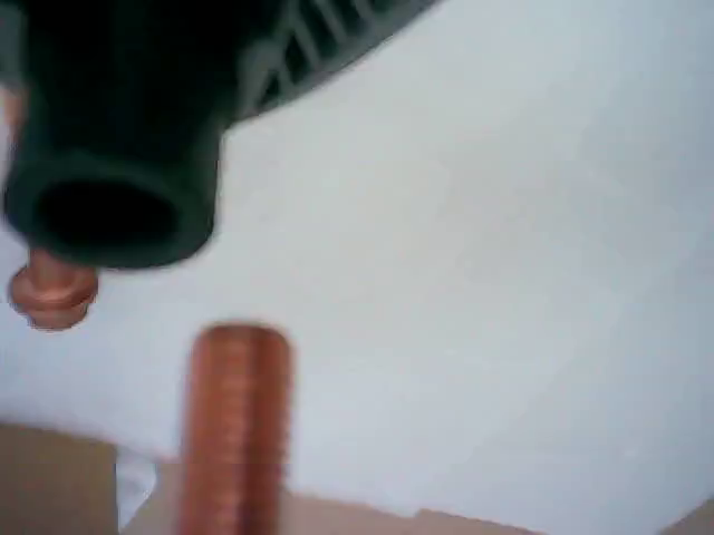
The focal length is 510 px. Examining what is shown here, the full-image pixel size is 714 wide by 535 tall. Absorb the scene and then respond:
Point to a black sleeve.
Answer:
[113, 167]

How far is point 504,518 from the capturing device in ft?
0.611

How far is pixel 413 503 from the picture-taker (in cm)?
19.1

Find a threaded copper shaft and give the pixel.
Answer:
[235, 424]
